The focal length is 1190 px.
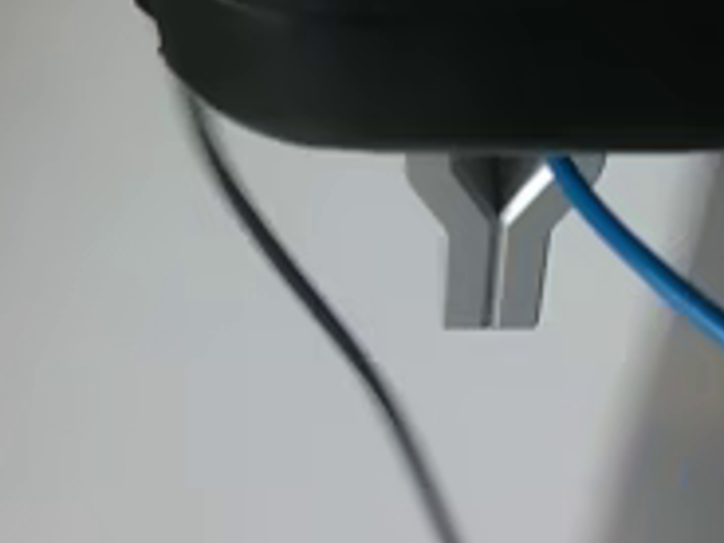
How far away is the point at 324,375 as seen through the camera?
28.6 centimetres

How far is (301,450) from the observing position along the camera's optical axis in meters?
0.278

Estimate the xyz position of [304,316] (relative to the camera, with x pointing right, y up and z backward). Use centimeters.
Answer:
(-1.4, -1.1, -29.7)

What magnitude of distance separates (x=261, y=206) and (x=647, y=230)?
102 mm

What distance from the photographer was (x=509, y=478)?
0.257 metres

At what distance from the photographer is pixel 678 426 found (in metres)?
0.248

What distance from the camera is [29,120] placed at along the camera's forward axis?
1.182 ft

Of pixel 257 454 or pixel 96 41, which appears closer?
pixel 257 454

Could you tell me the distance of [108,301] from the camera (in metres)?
0.318

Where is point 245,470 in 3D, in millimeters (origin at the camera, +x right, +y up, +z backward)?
(-27, -46, -282)

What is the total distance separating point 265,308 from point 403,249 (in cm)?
3.8

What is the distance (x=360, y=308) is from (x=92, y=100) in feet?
0.386

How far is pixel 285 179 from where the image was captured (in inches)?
12.43

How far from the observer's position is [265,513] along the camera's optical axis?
10.81 inches

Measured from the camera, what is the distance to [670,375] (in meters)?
0.253

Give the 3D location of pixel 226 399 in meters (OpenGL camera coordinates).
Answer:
(-0.033, -0.031, -0.292)

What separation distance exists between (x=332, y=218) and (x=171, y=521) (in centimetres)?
8.4

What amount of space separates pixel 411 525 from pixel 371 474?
0.015m

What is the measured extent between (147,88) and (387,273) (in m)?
0.104
